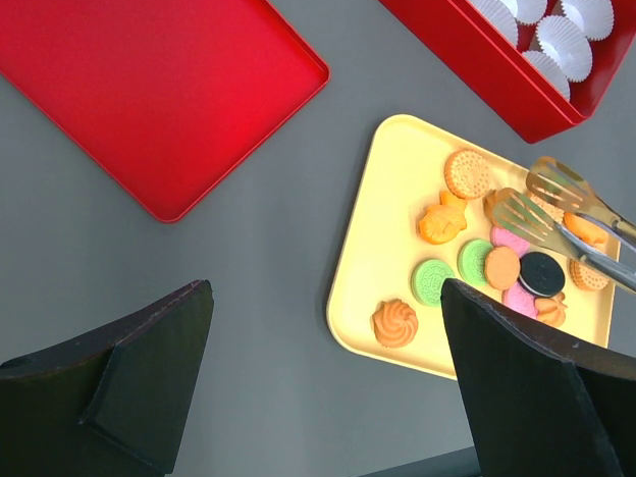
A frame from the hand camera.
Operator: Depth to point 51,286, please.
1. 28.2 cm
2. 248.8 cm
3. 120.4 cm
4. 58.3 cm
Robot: 1
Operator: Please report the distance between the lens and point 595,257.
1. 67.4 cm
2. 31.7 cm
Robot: 2
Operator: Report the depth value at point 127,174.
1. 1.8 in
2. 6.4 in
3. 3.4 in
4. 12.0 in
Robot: 4
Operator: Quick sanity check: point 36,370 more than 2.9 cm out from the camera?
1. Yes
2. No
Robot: 1
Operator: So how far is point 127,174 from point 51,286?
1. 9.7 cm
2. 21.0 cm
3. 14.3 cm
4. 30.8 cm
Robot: 1
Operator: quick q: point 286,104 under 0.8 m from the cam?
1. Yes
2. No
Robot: 1
